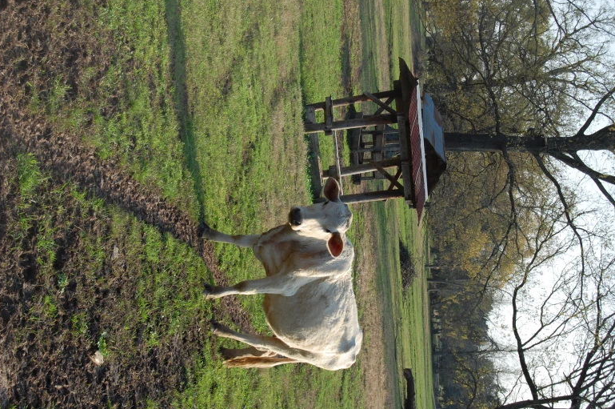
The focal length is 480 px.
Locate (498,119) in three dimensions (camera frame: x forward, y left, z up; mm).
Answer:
(14644, -5772, 2560)

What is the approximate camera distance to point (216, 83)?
335 inches

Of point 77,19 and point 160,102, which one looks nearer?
point 77,19

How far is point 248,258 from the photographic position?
29.5 ft

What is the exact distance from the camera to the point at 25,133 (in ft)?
16.2

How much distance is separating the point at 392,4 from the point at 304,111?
47.1ft

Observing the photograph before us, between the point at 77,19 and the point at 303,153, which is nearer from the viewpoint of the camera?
the point at 77,19

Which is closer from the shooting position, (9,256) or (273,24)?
(9,256)

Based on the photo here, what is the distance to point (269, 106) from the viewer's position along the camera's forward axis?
10.4m

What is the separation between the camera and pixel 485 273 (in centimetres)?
2377

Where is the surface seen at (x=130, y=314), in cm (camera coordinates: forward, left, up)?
(589, 215, -134)

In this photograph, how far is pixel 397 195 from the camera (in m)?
9.88

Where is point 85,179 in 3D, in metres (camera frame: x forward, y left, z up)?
(5.58, 2.57, 0.29)

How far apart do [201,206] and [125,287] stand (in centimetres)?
208

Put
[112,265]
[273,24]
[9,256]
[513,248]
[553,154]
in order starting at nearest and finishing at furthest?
1. [9,256]
2. [112,265]
3. [273,24]
4. [553,154]
5. [513,248]

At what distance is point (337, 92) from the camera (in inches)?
560

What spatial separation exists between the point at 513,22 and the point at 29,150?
61.0 feet

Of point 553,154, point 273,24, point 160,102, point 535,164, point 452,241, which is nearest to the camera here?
point 160,102

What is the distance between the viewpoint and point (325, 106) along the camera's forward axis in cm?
1086

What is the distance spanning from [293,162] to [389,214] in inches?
359

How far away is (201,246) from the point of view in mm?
7503

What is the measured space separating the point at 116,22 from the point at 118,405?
4783 mm

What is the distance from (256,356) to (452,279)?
93.6ft
